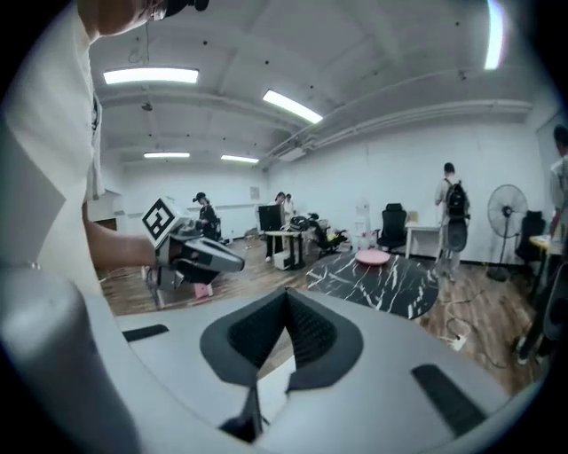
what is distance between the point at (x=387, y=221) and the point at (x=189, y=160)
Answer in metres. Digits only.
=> 6.21
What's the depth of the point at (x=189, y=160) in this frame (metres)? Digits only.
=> 4.00
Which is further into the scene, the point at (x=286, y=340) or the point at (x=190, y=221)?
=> point at (x=286, y=340)
